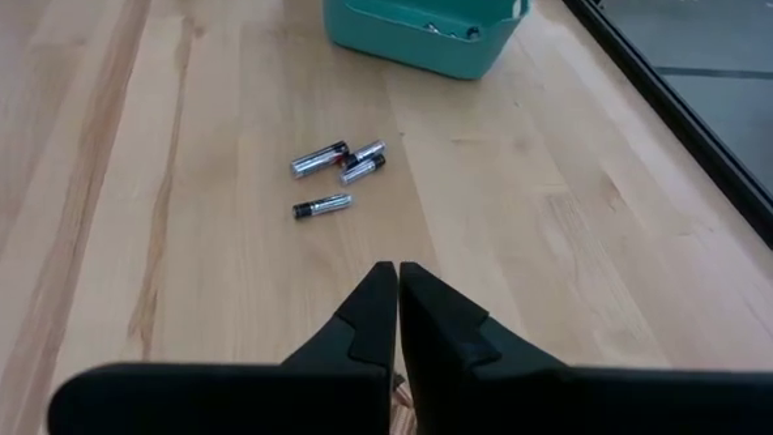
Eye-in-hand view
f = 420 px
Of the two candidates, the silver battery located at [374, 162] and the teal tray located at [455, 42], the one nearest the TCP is the silver battery.
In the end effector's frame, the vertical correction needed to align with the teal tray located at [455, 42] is 0.058 m up.
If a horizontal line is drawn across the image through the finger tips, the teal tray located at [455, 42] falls above it.
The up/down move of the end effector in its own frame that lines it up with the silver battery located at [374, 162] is 0.034 m down.
